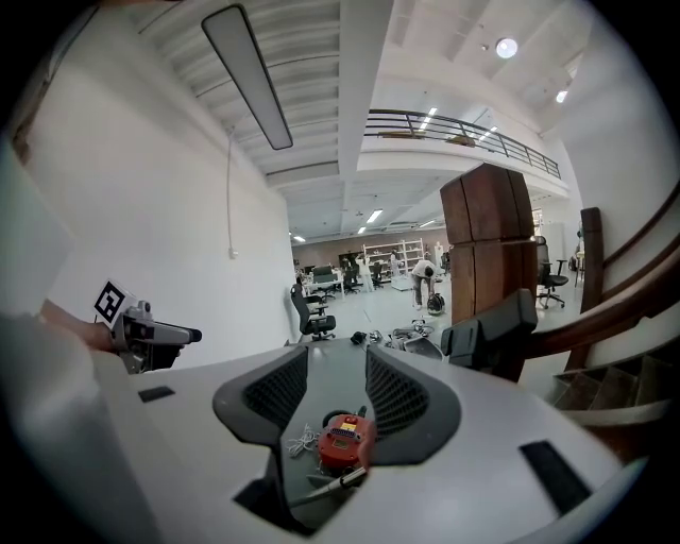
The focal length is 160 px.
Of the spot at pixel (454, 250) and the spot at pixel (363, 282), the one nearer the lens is the spot at pixel (454, 250).
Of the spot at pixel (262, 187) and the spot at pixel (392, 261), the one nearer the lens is the spot at pixel (262, 187).
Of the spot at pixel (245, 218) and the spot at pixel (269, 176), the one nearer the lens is the spot at pixel (245, 218).
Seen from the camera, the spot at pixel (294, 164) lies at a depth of 2.06 m.
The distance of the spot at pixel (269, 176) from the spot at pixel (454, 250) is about 2.71 m.
